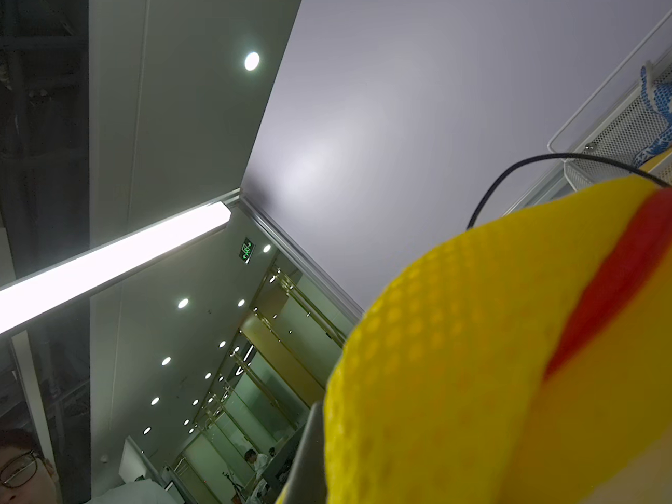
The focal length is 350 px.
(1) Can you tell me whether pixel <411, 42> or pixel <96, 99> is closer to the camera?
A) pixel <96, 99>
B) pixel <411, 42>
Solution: B)
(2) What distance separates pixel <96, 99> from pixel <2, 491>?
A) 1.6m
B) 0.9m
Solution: A)
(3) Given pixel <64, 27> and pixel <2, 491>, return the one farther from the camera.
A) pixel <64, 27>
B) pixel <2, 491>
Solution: A)
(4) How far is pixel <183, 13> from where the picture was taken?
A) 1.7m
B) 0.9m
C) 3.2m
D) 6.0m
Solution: A)
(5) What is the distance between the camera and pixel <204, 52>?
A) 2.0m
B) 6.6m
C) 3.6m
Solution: A)
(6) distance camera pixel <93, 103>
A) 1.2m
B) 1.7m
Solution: B)
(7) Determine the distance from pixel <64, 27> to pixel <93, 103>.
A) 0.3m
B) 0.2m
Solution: A)
